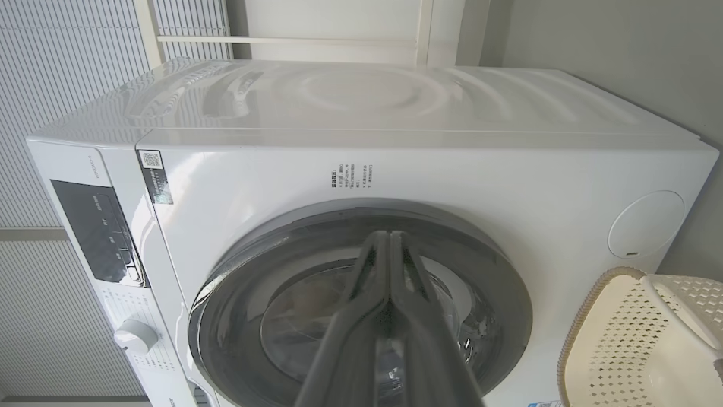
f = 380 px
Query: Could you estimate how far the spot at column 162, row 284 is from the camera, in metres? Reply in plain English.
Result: 0.492 metres or so.
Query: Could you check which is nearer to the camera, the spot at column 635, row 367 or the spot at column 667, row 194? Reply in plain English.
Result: The spot at column 667, row 194, it seems.
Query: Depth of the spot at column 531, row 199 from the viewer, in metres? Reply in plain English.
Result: Estimated at 0.442 metres.
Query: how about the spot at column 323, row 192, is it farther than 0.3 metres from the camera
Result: Yep
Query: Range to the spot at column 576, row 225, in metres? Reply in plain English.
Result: Looks like 0.463 metres.
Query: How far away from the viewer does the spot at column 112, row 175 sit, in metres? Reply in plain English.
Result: The camera is 0.423 metres from the spot at column 112, row 175.
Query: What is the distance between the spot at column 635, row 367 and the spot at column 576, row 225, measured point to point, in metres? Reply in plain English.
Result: It comes to 0.287 metres.
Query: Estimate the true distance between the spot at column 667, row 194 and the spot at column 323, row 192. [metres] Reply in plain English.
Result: Straight line: 0.433 metres.
